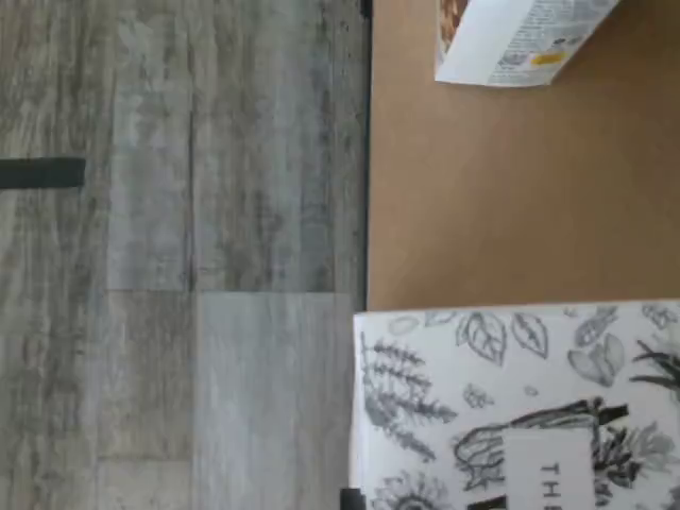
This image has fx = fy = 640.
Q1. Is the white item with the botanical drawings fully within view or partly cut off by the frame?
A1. It is partly cut off by the edge of the frame.

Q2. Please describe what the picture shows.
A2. The picture shows a downward view of a grey wood-look plank floor beside a brown surface, on which rest a white item with black botanical drawings and part of a white printed package.

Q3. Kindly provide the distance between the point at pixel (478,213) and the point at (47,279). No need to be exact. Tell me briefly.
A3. approx 25 cm

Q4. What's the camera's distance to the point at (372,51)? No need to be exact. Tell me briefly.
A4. Its depth is about 33 cm.

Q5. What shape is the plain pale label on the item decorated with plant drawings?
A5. The visible part of the label appears rectangular.

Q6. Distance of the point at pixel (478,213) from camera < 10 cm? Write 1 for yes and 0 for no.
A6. 0

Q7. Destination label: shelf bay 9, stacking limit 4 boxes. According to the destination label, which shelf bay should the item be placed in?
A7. The item should be placed in shelf bay 9.

